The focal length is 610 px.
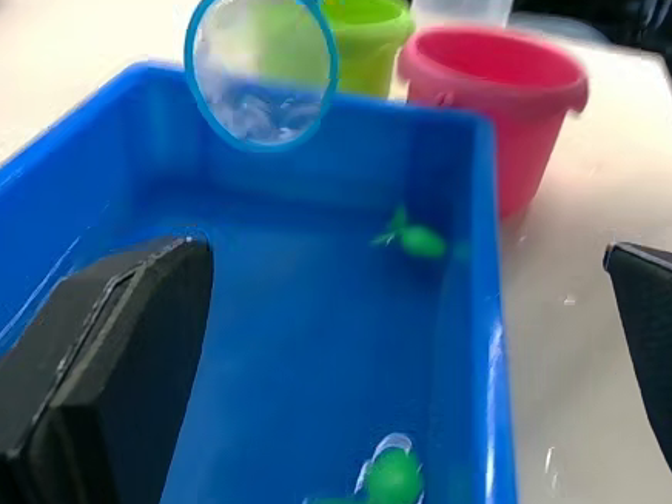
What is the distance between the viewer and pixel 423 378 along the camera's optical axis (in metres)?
0.243

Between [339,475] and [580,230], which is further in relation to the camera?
[580,230]

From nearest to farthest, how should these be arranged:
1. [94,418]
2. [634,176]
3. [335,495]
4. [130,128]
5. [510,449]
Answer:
[94,418], [510,449], [335,495], [130,128], [634,176]

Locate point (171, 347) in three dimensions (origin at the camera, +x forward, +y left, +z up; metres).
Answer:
(0.079, 0.021, -0.012)

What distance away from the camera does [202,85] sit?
0.247m

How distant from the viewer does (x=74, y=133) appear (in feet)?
0.860

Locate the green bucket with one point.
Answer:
[356, 17]

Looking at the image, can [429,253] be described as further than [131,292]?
Yes

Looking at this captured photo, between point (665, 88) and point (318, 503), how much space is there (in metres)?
0.567

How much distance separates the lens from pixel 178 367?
0.266 ft

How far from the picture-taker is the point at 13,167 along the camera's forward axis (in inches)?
9.26

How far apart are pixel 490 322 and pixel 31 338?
5.57 inches

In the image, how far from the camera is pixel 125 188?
1.028ft

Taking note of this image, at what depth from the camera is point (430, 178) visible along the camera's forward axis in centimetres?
30.7

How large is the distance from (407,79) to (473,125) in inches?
2.40

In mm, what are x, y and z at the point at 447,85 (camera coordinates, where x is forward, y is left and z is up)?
(305, -57, 85)

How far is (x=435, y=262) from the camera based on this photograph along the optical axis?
0.998 ft

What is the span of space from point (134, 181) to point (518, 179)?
0.207 metres
